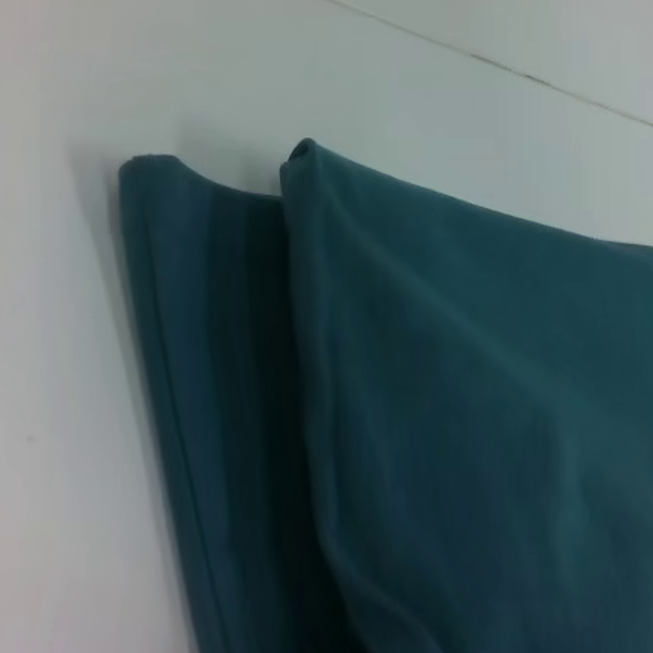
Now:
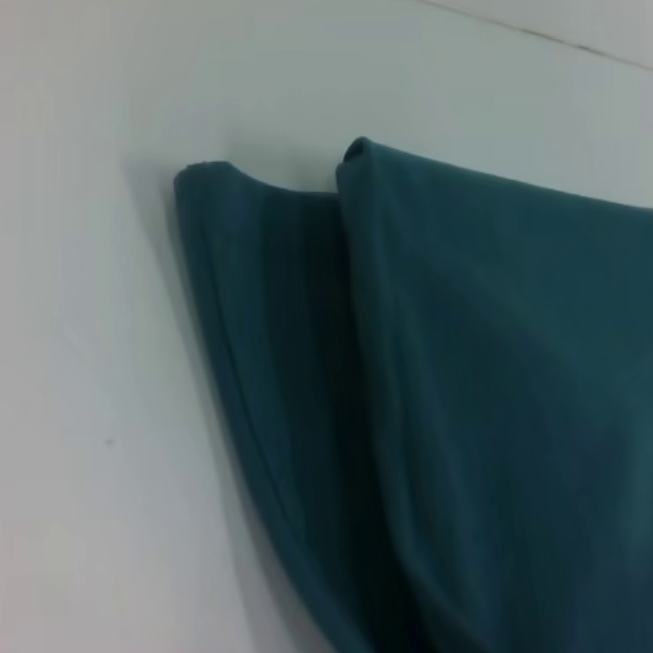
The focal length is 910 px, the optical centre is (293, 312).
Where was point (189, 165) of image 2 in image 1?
[135, 156]
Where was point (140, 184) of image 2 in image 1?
[83, 172]
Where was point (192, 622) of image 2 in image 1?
[108, 619]
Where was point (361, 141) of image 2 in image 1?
[306, 142]
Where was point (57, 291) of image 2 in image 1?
out of view
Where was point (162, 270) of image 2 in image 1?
[101, 260]
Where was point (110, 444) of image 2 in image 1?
[34, 433]
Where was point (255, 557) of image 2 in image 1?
[177, 557]
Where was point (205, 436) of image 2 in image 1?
[134, 431]
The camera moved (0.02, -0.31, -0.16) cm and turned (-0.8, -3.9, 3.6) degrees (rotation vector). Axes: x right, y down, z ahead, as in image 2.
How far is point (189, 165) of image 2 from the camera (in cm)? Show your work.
Match in image 1: (135, 156)
Lens distortion: small
Without the rotation = (135, 156) rotated by (0.8, 3.9, -3.6) degrees = (188, 153)
Shift in y = 153 - 165 = -12 px
Pixels from centre = 153 - 312 = -159 px
Depth = (focal length * move down - pixels from centre * move ahead) / shift = (910 * (-0.31) - (-159) * (-0.16)) / (-12) = (-282.1 - 25.44) / (-12) = -307.54 / (-12) = 25.6 cm
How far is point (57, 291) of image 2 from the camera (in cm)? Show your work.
Match in image 1: out of view, so can't triangulate
Depth ~ 21.4 cm
